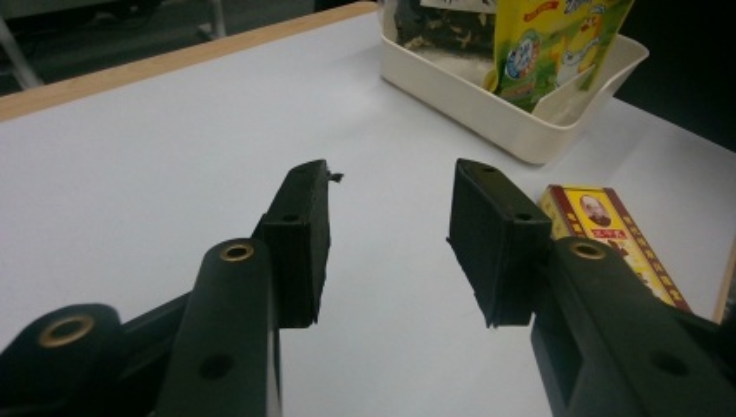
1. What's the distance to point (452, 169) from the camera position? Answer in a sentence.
That's 0.344 metres.
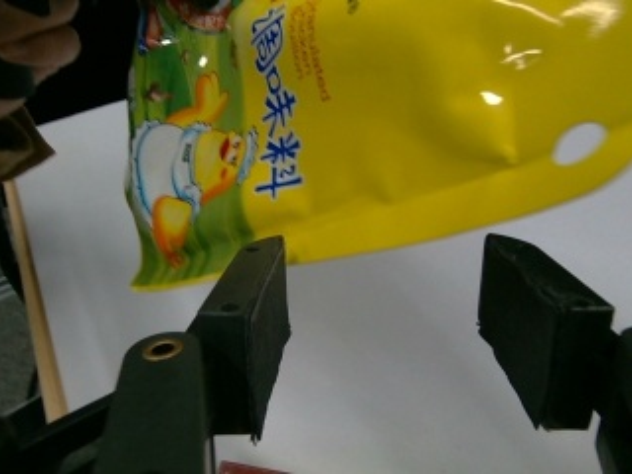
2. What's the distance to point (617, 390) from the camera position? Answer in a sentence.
That's 0.064 metres.
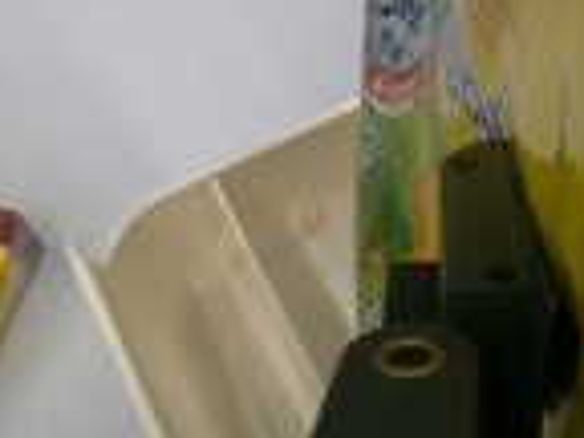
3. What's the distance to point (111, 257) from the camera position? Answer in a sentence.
That's 0.238 metres.
